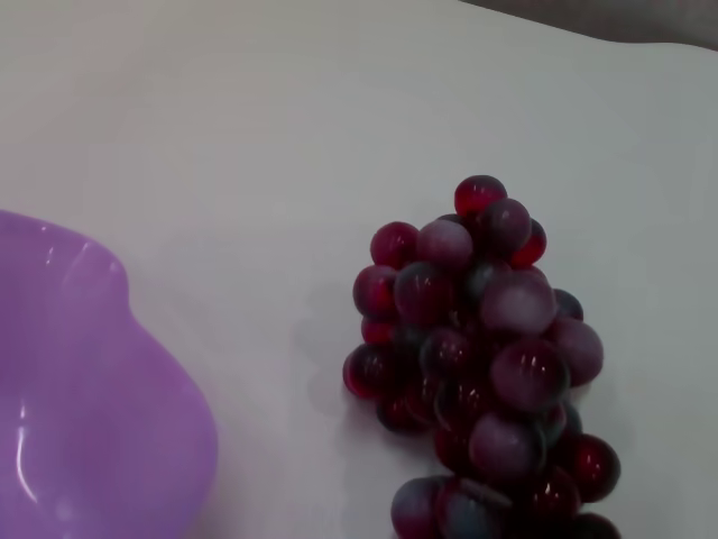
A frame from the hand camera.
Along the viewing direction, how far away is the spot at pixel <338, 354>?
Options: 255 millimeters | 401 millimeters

255 millimeters

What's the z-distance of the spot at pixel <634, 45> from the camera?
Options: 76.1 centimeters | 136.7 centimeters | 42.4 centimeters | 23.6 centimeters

42.4 centimeters

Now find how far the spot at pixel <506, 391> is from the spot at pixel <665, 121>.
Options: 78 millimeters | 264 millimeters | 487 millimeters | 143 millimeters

264 millimeters

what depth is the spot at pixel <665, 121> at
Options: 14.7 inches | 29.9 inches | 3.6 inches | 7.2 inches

14.7 inches

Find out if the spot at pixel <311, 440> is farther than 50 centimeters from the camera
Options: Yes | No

No

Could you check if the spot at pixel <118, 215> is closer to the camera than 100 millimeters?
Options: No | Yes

No

